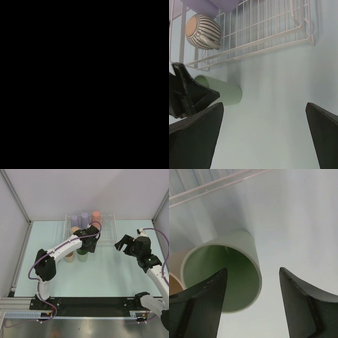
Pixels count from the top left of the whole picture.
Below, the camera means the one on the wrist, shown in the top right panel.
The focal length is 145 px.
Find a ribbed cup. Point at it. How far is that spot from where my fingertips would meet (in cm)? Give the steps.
Where the fingertips would meet: at (264, 105), depth ≈ 14.9 cm
Ribbed cup: at (202, 26), depth ≈ 39.4 cm
Forward = object depth − fingertip depth = 39.4 − 14.9 = 24.5 cm
Right of the fingertips ≈ -17.2 cm
Down from the fingertips ≈ -19.0 cm
Straight-line distance = √(forward² + right² + down²) = √(24.5² + (-17.2)² + (-19.0)²) = 35.5 cm
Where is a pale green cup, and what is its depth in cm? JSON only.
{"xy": [230, 93], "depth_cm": 39.4}
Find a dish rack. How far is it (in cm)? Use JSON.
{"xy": [267, 26], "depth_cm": 40.7}
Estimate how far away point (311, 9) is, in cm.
34.3
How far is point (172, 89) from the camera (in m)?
0.233
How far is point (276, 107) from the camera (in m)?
0.372
